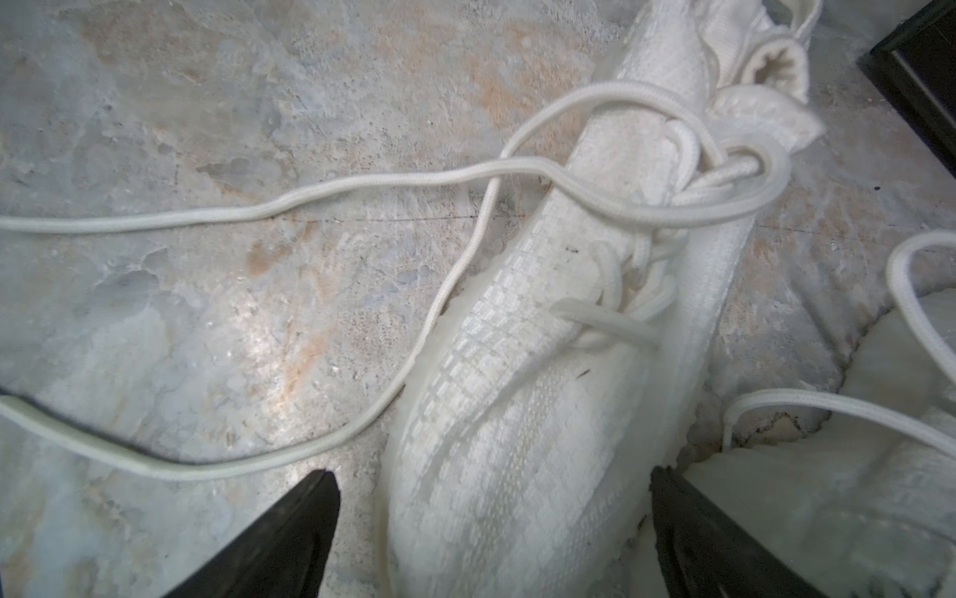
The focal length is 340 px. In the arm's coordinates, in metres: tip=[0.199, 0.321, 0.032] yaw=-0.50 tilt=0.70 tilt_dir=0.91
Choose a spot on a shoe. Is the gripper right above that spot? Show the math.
Shoe: pixel (549, 399)
Where the gripper would land: (488, 486)
Gap right in the image ≈ 0.017 m
Gap up in the image ≈ 0.023 m
Image right, in the arm's axes = (cos(yaw), sin(yaw)) = (cos(-0.50), sin(-0.50)) = (0.878, -0.479)
Image up, in the arm's axes = (-sin(yaw), cos(yaw)) = (0.479, 0.878)
Move = gap right × image right + gap up × image up = 0.017 × (0.878, -0.479) + 0.023 × (0.479, 0.878) = (0.026, 0.012) m
Goal = tip + move = (0.199, 0.321) + (0.026, 0.012) = (0.225, 0.333) m
Length of the move = √(0.026² + 0.012²) = 0.029 m
Lined up (within 0.02 m)? 0.029 ≥ 0.02, so no
